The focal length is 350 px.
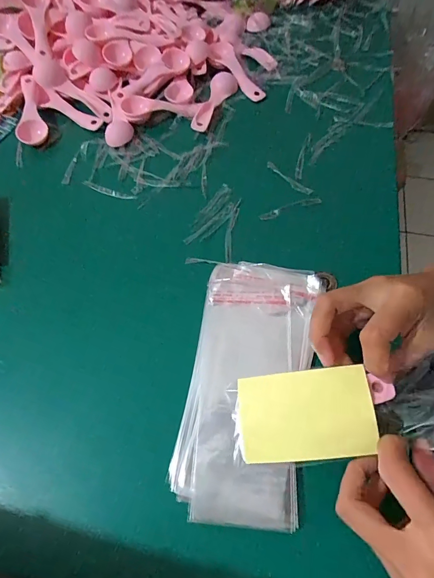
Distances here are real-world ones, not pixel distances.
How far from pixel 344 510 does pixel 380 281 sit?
0.149 m

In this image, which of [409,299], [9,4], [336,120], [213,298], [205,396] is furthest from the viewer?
[9,4]

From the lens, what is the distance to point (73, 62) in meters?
0.439

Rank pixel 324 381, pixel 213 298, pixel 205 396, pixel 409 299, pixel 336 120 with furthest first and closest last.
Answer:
pixel 336 120 > pixel 213 298 > pixel 205 396 > pixel 324 381 > pixel 409 299

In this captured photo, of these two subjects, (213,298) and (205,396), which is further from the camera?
(213,298)

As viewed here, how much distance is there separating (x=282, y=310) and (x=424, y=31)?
55.6 centimetres

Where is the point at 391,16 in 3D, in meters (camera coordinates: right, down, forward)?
(0.232, -0.362, 0.458)

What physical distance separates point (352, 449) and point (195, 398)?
0.392ft

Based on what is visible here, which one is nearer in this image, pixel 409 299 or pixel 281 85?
pixel 409 299

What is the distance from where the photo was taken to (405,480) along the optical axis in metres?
0.194

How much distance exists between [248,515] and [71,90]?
1.631 ft

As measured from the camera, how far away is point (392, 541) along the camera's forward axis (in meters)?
0.190

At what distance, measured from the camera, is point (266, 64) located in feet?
1.528

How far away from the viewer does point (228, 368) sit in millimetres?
284

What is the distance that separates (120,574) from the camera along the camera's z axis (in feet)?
0.831

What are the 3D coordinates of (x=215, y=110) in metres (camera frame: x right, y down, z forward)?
(-0.001, -0.225, 0.434)

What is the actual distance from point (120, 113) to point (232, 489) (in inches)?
16.66

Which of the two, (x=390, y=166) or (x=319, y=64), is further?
(x=390, y=166)

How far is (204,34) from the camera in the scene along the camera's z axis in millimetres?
471

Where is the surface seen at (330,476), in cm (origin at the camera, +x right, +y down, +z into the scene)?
(8.3, 13.7, 25.2)

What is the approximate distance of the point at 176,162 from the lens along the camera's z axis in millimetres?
397

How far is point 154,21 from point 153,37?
25 millimetres

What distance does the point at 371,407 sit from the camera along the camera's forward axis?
0.237m
